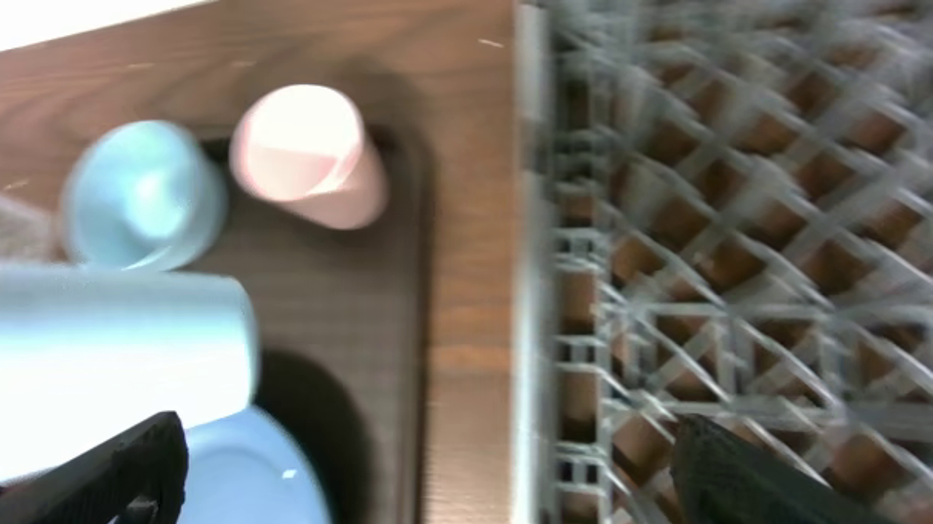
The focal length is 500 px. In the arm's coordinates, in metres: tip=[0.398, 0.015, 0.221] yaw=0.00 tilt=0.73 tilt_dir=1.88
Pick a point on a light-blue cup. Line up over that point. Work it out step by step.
Light-blue cup: pixel (145, 202)
Going straight down, the gripper lands at: (514, 431)
Error right in the image ~ -0.314 m
Error up in the image ~ 0.174 m
Image right, in the arm's axes = (cos(yaw), sin(yaw)) = (cos(0.00), sin(0.00)) = (1.000, 0.000)
Image up, in the arm's axes = (-sin(yaw), cos(yaw)) = (0.000, 1.000)
Move = error right * image right + error up * image up = -0.314 * (1.000, 0.000) + 0.174 * (0.000, 1.000) = (-0.314, 0.174) m
Goal = tip + move = (0.398, 0.015) + (-0.314, 0.174) = (0.084, 0.189) m
Distance to move = sqrt((-0.314)**2 + 0.174**2) = 0.359 m
Lined up before moving (within 0.02 m)? 0.359 >= 0.02, so no
